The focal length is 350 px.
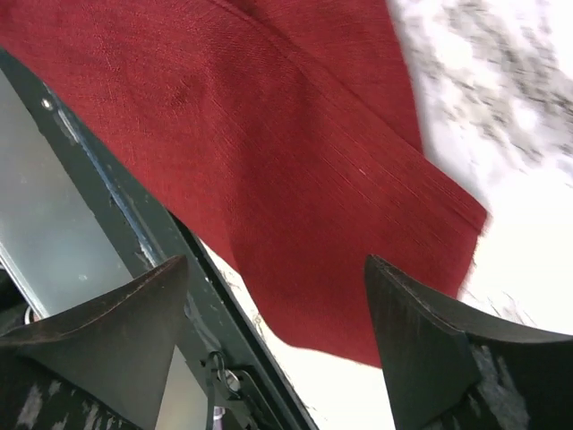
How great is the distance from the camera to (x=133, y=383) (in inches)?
3.78

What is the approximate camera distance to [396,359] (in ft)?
0.345

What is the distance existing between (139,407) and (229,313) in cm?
23.9

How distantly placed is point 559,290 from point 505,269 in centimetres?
2.4

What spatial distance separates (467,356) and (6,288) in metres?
1.046

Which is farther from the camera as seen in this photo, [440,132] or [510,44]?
[440,132]

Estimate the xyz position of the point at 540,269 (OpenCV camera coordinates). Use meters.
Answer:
(0.122, 0.025, 0.169)

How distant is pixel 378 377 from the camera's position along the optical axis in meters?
0.257

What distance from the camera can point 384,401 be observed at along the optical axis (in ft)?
0.867

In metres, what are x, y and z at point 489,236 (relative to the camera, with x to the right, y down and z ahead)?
(0.101, 0.010, 0.176)

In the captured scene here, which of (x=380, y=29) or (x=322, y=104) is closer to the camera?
(x=380, y=29)

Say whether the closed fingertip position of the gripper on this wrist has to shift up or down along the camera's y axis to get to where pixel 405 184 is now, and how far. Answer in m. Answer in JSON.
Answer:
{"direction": "up", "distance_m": 0.037}

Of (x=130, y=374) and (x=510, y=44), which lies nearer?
(x=130, y=374)

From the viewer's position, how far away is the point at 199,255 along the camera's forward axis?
328 mm

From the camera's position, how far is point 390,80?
0.553 feet

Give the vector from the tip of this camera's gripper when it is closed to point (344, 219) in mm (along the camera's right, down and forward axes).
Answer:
(38, -18, 57)

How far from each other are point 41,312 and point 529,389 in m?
0.814

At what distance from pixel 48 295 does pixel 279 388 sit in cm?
48.5

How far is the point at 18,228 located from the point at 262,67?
0.560 m

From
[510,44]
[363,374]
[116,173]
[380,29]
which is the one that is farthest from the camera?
[116,173]

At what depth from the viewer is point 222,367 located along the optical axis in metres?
0.368

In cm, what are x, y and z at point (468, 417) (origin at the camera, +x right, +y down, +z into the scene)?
(3.5, 3.9, 6.8)

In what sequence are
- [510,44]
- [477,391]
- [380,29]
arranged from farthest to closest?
[380,29]
[510,44]
[477,391]

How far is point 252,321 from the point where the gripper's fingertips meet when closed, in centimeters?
18.1

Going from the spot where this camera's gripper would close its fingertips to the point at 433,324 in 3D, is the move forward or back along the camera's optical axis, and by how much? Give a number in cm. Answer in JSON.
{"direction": "back", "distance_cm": 7.1}

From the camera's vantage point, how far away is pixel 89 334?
0.076 m

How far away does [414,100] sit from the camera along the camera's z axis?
16.7cm
